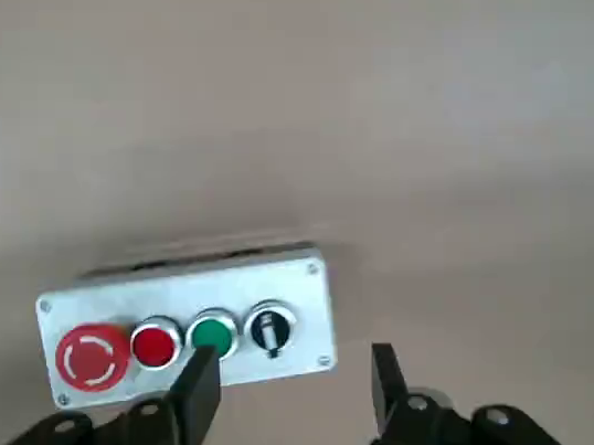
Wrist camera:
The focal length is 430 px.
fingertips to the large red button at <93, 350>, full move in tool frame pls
Left by 0.116 m, down by 0.031 m, forward by 0.072 m.

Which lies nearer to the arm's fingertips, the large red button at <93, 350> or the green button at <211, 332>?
The green button.

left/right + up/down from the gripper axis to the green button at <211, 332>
Left by 0.055 m, down by 0.027 m.

